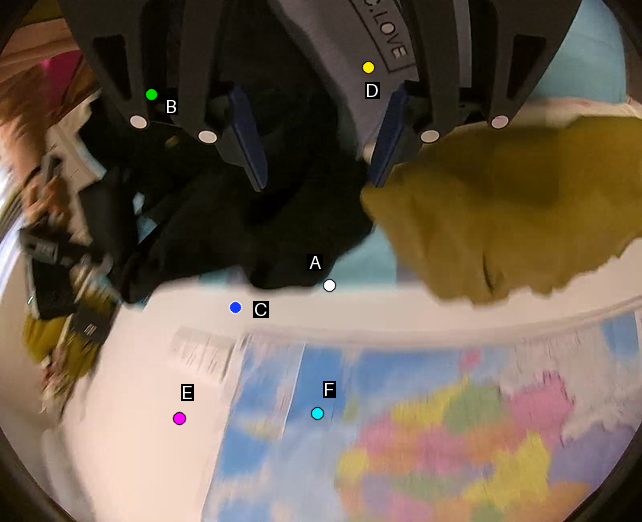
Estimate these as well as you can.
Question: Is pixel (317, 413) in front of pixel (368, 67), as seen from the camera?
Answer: No

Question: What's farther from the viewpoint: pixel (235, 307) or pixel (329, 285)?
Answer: Pixel (235, 307)

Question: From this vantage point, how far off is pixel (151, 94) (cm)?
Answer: 5.3 cm

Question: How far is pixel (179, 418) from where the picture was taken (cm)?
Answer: 45.4 cm

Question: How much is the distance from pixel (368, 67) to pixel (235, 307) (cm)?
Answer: 60.8 cm

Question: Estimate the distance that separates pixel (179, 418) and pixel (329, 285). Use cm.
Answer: 54.0 cm

